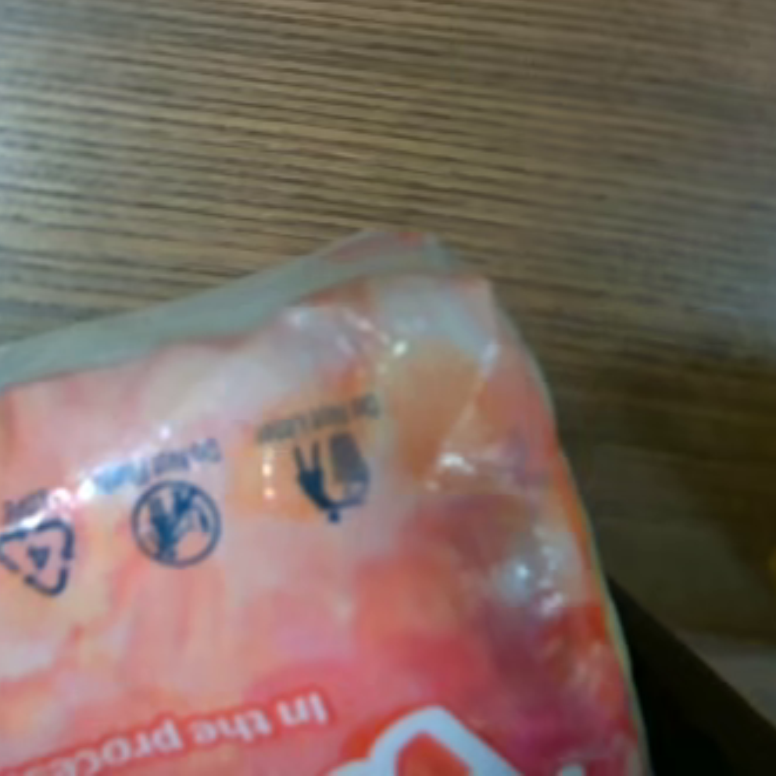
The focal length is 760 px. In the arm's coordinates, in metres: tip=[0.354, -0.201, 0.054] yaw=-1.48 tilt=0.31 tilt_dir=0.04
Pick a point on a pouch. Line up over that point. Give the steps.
Pouch: pixel (184, 545)
Spot straight below the gripper: (292, 472)
Gap right in the picture: about -0.009 m
Gap up in the picture: about 0.025 m, ignoring height (the point only appears below the landing spot because of the viewpoint)
Picture right, in the arm's axes = (cos(yaw), sin(yaw)) = (cos(-1.48), sin(-1.48)) = (0.091, -0.996)
Picture up, in the arm's axes = (-sin(yaw), cos(yaw)) = (0.996, 0.091)
Move = gap right * picture right + gap up * picture up = -0.009 * (0.091, -0.996) + 0.025 * (0.996, 0.091) = (0.024, 0.011) m
Goal = tip + move = (0.354, -0.201) + (0.024, 0.011) = (0.378, -0.190) m
Distance to move = sqrt(0.024^2 + 0.011^2) = 0.026 m
Lined up to begin with (within 0.02 m)? 0.026 >= 0.02, so no
